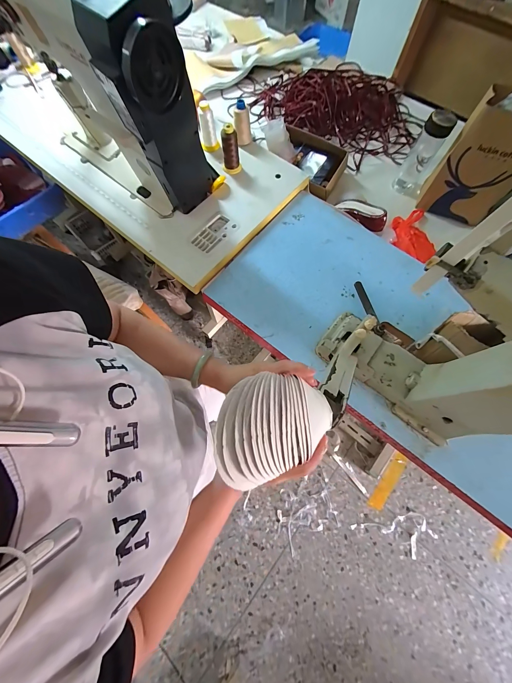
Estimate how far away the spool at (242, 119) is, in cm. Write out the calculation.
Endpoints: (239, 98), (244, 146)
True size ≈ 15.5 cm
Apparent size = √((244 − 239)² + (146 − 98)²) = 48 px
Focal length ≈ 260 px
Depth = focal length × true size / apparent size = 260 × 15.5 / 48 = 84.0 cm
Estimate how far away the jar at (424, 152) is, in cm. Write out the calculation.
Endpoints: (448, 110), (400, 193)
True size ≈ 31.5 cm
Apparent size = √((448 − 400)² + (193 − 110)²) = 96 px
Depth = focal length × true size / apparent size = 260 × 31.5 / 96 = 85.3 cm
